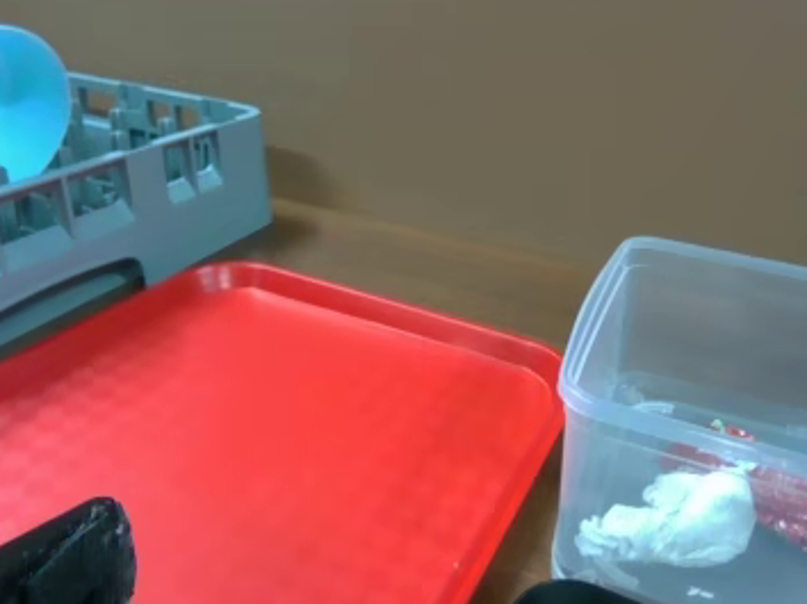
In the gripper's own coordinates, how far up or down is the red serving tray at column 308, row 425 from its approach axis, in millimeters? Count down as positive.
175
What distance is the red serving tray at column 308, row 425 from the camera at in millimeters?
402
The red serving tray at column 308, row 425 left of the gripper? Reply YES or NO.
YES.
